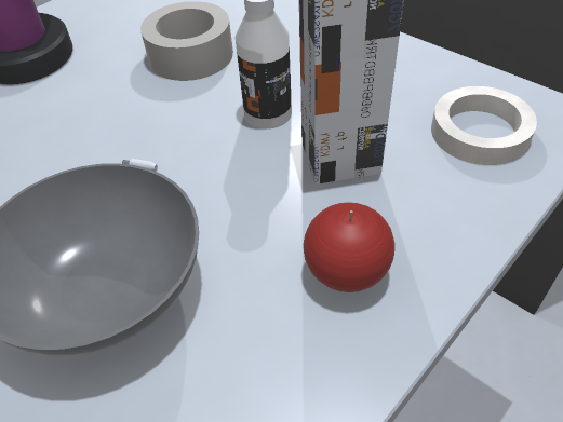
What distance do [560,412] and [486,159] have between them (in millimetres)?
905

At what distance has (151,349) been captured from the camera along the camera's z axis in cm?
45.4

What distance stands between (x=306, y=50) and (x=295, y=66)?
22.9 cm

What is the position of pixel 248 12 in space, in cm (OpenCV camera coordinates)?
(-3.4, -19.9, 55.0)

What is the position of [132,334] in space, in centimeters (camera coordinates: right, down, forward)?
(-11.2, 9.2, 40.6)

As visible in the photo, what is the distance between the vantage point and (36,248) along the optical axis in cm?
50.4

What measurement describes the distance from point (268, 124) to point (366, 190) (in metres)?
0.146

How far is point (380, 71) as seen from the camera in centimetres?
48.2

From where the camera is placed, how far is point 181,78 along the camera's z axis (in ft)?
2.318

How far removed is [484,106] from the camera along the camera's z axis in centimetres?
63.4

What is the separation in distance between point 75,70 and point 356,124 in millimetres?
423

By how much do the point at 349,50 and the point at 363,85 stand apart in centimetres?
4.1

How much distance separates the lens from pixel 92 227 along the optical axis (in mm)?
528

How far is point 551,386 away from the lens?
1250 mm

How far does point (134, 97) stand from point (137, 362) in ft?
1.206

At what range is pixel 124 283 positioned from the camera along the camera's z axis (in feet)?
1.625

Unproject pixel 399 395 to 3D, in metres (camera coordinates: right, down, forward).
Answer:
(0.091, 0.142, 0.419)

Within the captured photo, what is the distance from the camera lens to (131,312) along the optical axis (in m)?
0.473
